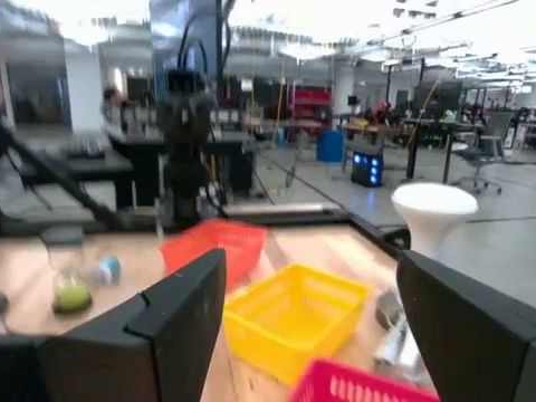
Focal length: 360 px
<question>how far forward must the claw go to be level with the yellow basket located at (292,316)
Answer in centimetres. Digits only.</question>
<answer>28.5</answer>
